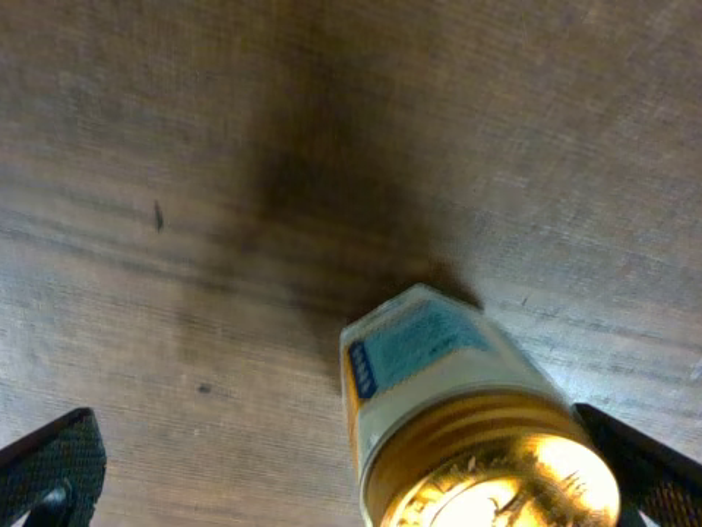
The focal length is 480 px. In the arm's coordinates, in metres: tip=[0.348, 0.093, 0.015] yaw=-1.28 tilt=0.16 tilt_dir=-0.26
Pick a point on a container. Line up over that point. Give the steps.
Container: pixel (476, 456)
Spot straight below the gripper: (323, 359)
Error right in the image ≈ 0.020 m
Error up in the image ≈ 0.012 m (as if seen from straight overhead; perspective puts the point's pixel below the landing spot)
Image right, in the arm's axes = (cos(yaw), sin(yaw)) = (cos(-1.28), sin(-1.28)) = (0.287, -0.958)
Image up, in the arm's axes = (-sin(yaw), cos(yaw)) = (0.958, 0.287)
Move = error right × image right + error up × image up = 0.020 × (0.287, -0.958) + 0.012 × (0.958, 0.287) = (0.017, -0.016) m
Goal = tip + move = (0.348, 0.093) + (0.017, -0.016) = (0.365, 0.077) m
Length of the move = √(0.017² + (-0.016)²) = 0.023 m
Lined up to begin with (within 0.02 m)? 0.023 ≥ 0.02, so no
